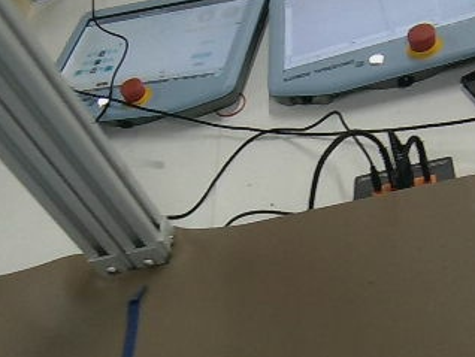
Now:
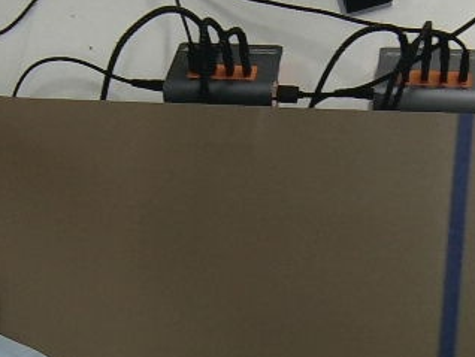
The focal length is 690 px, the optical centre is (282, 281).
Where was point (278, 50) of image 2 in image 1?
[448, 160]
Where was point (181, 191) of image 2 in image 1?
[422, 258]
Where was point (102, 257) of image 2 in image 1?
[362, 329]
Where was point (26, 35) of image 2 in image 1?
[211, 209]
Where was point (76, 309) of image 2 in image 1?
out of view
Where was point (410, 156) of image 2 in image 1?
out of view
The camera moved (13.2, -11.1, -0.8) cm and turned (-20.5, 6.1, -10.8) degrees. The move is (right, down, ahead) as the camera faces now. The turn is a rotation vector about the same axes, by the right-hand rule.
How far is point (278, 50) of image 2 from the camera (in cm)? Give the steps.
In image 1: (448, 160)
Lens distortion: small
With the camera's turn undone = (448, 160) rotated by (20.5, -6.1, 10.8) degrees = (435, -84)
Parallax in x = 435 - 278 = 157 px
Pixels from centre = 435 - 282 = 153 px
Depth = (focal length × move right - pixels from centre × move ahead) / parallax = (690 × 13.2 - 153 × (-0.8)) / 157 = (9108 - (-122.4)) / 157 = 9230.4 / 157 = 58.8 cm
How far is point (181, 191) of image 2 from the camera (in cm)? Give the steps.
In image 1: (422, 258)
Lens distortion: small
With the camera's turn undone = (422, 258) rotated by (20.5, -6.1, 10.8) degrees = (380, 23)
Parallax in x = 380 - 181 = 199 px
Pixels from centre = 380 - 282 = 98 px
Depth = (focal length × move right - pixels from centre × move ahead) / parallax = (690 × 13.2 - 98 × (-0.8)) / 199 = (9108 - (-78.4)) / 199 = 9186.4 / 199 = 46.2 cm
